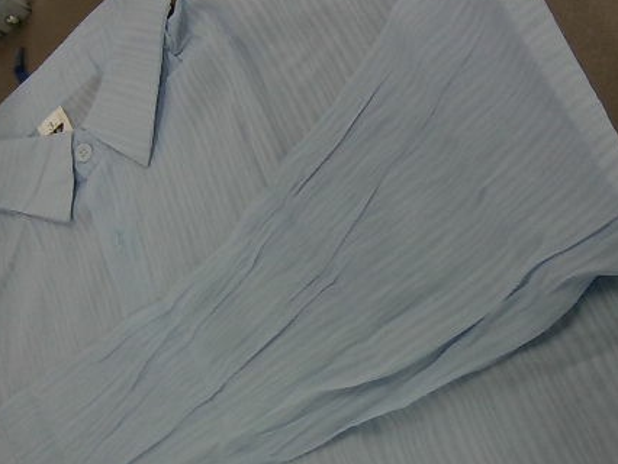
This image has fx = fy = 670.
(1) Could you work out the distance between the spot at (591, 141) and the spot at (467, 70) in meters?
Solution: Approximately 0.071 m
(2) How far is the spot at (247, 18) to the spot at (525, 170) in meters?
Solution: Approximately 0.191 m
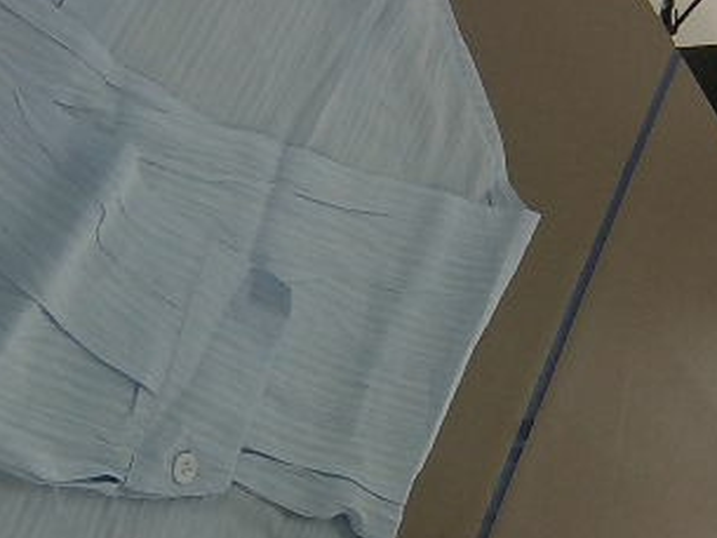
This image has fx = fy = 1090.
(3) Could you work out the distance between the spot at (511, 12) and the spot at (546, 229) in meters?
Solution: Approximately 0.124 m
(4) How far is the spot at (175, 151) to the spot at (468, 534) in meters?
Solution: Approximately 0.297 m
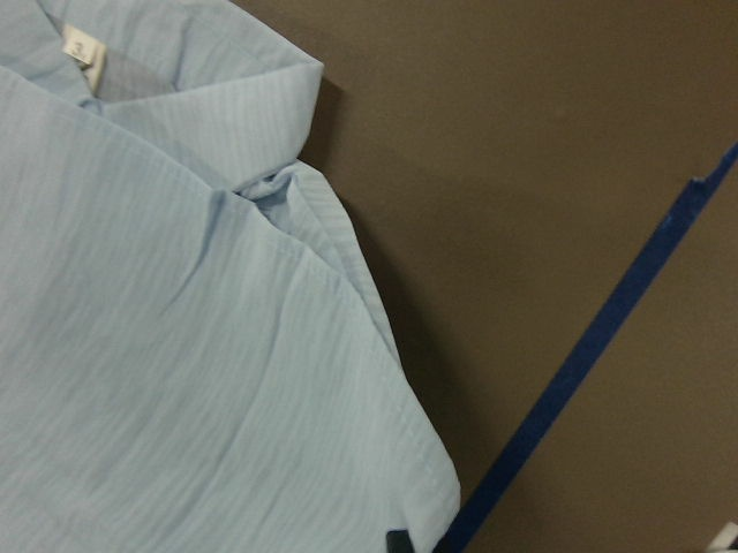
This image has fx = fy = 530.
(5) Could you work out the distance between the spot at (489, 351) and the spot at (638, 493) in meters?
Solution: Approximately 0.080 m
(6) How far is the spot at (227, 245) to the spot at (456, 442) in meters?
Solution: Approximately 0.128 m
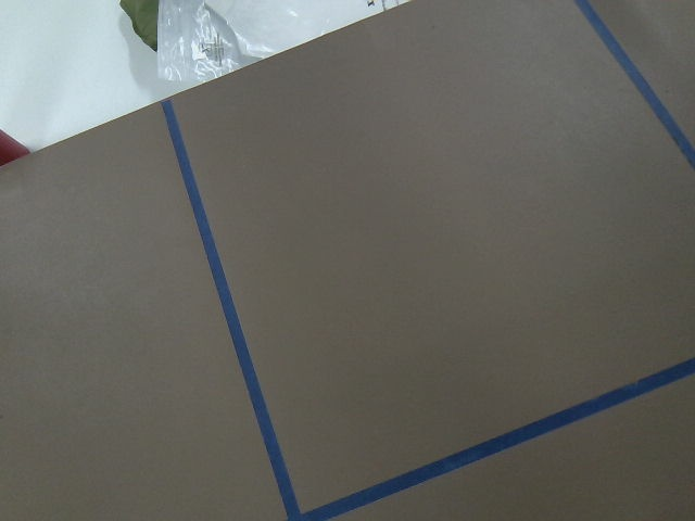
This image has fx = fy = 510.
(7) Could you work out the distance between the spot at (465, 218) and the spot at (507, 53) in meters?
Solution: Approximately 0.167 m
(8) How far is the spot at (403, 121) to the spot at (509, 233) in meters?
Solution: Approximately 0.139 m
